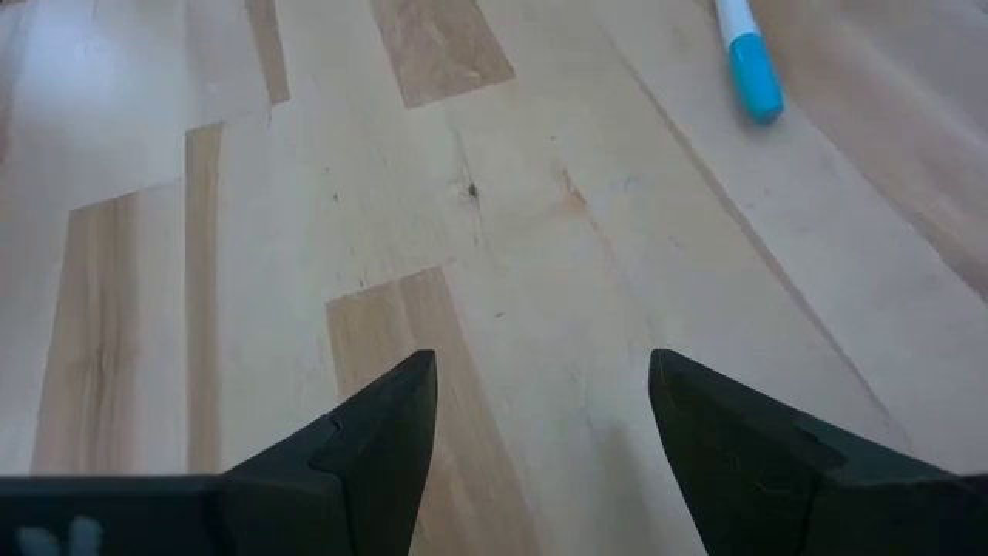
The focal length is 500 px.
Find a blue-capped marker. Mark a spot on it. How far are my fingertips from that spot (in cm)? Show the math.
Where the fingertips would meet: pixel (545, 366), depth ≈ 10.9 cm
Blue-capped marker: pixel (757, 82), depth ≈ 17.4 cm
Forward = object depth - fingertip depth = 17.4 - 10.9 = 6.5 cm
Right of the fingertips ≈ 8.0 cm
Down from the fingertips ≈ -8.8 cm
Total distance = √(forward² + right² + down²) = √(6.5² + 8.0² + (-8.8)²) = 13.6 cm
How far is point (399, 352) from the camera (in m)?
0.146
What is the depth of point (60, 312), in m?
0.163
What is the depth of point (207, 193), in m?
0.185
